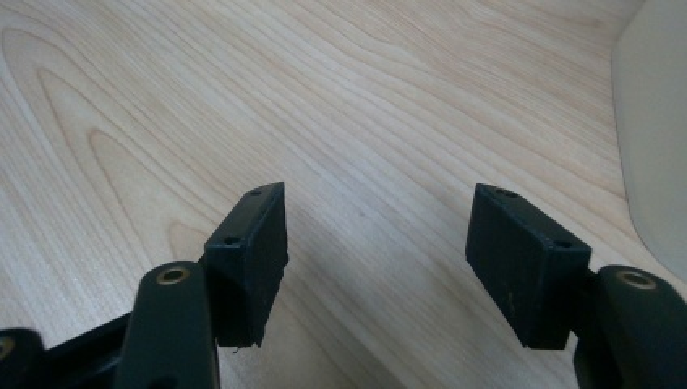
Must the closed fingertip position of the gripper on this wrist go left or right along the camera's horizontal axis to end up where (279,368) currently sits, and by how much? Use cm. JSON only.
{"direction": "left", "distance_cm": 2.7}

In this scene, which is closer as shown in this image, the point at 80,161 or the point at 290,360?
the point at 290,360

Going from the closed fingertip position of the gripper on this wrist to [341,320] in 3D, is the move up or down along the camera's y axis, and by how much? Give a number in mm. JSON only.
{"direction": "down", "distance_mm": 32}

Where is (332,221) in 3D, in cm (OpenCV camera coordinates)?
(-0.4, 1.0, 12.6)

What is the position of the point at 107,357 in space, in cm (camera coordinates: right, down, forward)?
(-4.1, 2.8, 6.1)

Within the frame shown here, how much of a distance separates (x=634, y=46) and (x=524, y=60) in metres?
0.053

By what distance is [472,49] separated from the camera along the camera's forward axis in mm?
174

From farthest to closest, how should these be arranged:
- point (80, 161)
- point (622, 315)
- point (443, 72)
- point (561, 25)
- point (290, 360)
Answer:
point (561, 25) > point (443, 72) > point (80, 161) > point (290, 360) > point (622, 315)

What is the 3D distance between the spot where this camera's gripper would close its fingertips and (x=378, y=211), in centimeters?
1.6

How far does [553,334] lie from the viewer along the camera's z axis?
0.228ft

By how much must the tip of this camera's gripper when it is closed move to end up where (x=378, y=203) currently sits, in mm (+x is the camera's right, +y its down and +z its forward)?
(4, -3, 17)

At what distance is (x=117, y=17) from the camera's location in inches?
7.10

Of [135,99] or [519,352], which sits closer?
[519,352]

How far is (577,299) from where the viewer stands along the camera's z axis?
6.7 cm

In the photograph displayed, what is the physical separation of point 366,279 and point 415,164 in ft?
0.165

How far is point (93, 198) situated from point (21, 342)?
0.297 feet

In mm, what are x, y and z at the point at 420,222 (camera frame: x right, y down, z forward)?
(28, 10, 126)

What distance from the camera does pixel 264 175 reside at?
0.441ft

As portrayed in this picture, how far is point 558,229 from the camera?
7.1 cm

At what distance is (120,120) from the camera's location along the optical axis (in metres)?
0.146

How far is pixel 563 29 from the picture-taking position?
18.4cm

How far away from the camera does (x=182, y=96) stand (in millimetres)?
154

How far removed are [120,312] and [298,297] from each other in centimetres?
5.5

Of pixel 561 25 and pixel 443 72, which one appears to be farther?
pixel 561 25

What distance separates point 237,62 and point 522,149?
13.3 centimetres

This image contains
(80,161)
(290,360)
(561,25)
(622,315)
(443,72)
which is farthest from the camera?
(561,25)

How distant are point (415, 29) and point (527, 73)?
5.9cm
